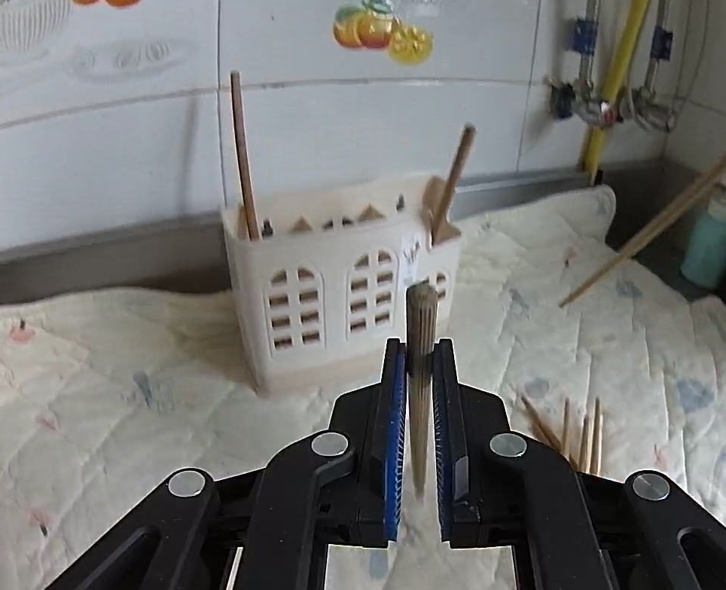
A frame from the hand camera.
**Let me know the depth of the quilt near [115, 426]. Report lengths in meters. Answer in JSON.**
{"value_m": 0.326}

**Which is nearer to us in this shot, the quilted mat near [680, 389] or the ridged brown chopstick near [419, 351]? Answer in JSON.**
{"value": "ridged brown chopstick"}

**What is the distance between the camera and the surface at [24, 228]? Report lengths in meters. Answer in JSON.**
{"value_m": 0.330}

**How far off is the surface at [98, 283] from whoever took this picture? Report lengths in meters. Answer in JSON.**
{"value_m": 0.361}

